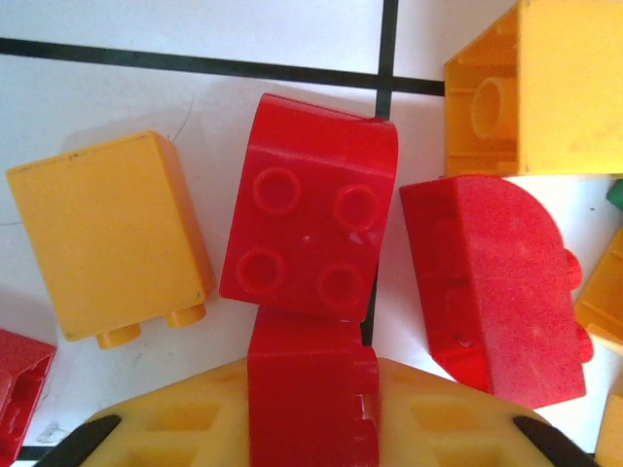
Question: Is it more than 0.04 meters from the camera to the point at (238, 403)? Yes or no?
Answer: yes

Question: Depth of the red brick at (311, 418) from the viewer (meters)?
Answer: 0.067 meters

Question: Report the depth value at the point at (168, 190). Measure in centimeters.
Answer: 8.1 centimeters

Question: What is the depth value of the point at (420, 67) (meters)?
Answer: 0.098 meters

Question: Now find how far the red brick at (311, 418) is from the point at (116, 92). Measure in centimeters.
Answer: 8.6 centimeters

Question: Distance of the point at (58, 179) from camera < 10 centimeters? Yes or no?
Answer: yes

